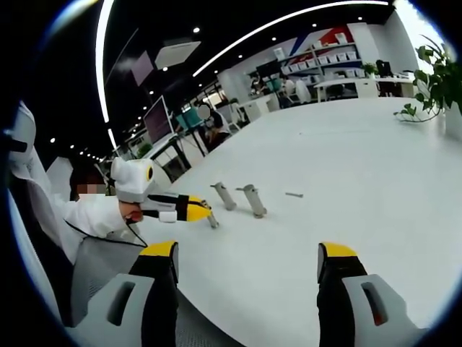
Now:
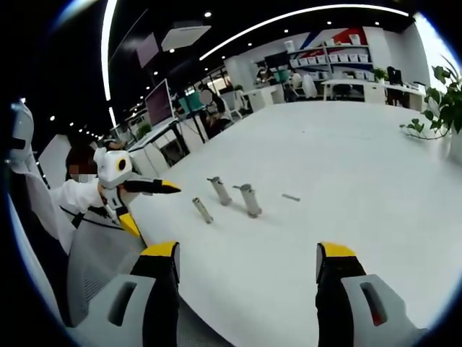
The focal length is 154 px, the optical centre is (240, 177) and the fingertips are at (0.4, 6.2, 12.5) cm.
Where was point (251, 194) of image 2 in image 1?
[254, 193]
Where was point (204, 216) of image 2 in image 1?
[210, 221]
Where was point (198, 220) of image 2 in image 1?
[204, 225]
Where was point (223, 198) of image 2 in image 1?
[228, 203]
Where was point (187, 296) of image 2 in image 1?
[194, 300]
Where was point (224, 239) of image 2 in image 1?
[231, 242]
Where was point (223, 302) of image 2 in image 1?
[231, 304]
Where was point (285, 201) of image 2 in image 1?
[289, 199]
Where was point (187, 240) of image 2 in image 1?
[193, 246]
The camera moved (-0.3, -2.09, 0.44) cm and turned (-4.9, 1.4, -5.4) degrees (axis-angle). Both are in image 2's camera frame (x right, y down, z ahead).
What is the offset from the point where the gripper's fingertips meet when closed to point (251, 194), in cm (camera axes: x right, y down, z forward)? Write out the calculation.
In image 1: (254, 193)
Lens distortion: small
Without the rotation = (254, 193) rotated by (4.9, -1.4, 5.4) degrees = (249, 181)
Parallax in y = 181 - 194 = -13 px
Pixels from centre = 181 - 177 = 4 px
Depth = (focal length × move down - pixels from centre × move ahead) / parallax = (154 × (-2.09) - 4 × 0.44) / (-13) = (-321.86 - 1.76) / (-13) = -323.62 / (-13) = 24.9 cm
Right of the camera ≈ 1.8 cm
Down from the camera ≈ 2.6 cm
From the fingertips = (right, down, depth) - fingertips = (1.8, 2.6, 24.9) - (0.4, 6.2, 12.5) = (1.4, -3.6, 12.4) cm
If I closed now, would that point be between the fingertips? no
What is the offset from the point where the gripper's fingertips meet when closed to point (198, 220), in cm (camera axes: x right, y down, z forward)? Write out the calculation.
In image 1: (204, 225)
Lens distortion: too large to triangulate
Depth ≈ 31.6 cm
Right of the camera ≈ -9.0 cm
Down from the camera ≈ 9.1 cm
From the fingertips = (right, down, depth) - fingertips = (-9.0, 9.1, 31.6) - (0.4, 6.2, 12.5) = (-9.4, 2.9, 19.1) cm
If I closed now, would that point be between the fingertips? no
